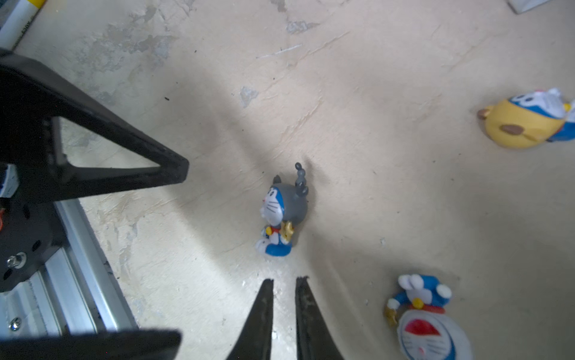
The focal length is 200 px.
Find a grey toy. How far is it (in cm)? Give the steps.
Pixel: (284, 208)
Endpoints: (265, 253), (301, 167)
Size in the image = √((301 − 265)² + (253 − 167)²) = 93 px
Real size ≈ 5.6 cm
Depth = focal length × real size ÷ size in the image = 200 × 5.6 ÷ 93 = 12.0 cm
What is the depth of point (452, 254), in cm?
12.3
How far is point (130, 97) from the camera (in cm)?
19.9
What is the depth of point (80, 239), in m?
0.18
